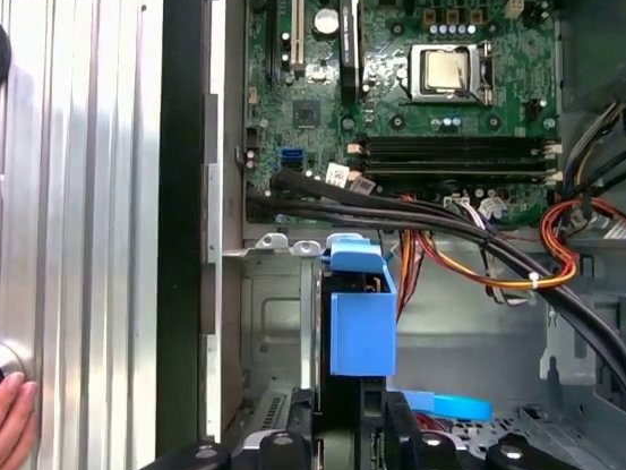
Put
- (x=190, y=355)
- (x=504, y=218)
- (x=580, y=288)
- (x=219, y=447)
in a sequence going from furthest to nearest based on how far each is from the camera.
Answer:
(x=504, y=218)
(x=580, y=288)
(x=190, y=355)
(x=219, y=447)

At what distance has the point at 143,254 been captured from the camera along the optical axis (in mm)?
373

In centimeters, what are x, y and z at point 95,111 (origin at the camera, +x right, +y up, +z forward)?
(-18.3, 10.4, 37.8)

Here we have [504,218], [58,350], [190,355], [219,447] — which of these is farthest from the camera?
[58,350]

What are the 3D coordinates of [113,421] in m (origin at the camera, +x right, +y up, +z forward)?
(-0.162, -0.152, 0.370)

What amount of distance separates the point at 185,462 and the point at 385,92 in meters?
0.312

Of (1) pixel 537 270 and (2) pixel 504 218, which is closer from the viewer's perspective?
(1) pixel 537 270

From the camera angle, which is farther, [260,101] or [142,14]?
[142,14]

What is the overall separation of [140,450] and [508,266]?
1.048 ft

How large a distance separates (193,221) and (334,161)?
178 mm

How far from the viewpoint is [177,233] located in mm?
195

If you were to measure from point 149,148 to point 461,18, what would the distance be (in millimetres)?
275

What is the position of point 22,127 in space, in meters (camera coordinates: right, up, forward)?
(-0.245, 0.091, 0.379)

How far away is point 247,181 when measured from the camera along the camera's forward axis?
354 mm

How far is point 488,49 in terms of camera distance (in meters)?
0.344

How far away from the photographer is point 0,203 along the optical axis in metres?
0.380

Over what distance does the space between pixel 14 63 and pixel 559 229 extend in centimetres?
46.4

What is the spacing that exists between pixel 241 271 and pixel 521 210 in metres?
0.226

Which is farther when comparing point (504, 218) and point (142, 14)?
point (142, 14)

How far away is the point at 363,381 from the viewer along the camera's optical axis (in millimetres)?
139

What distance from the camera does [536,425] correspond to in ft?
1.061

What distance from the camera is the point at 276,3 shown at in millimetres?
351

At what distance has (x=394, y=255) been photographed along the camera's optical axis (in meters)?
0.299
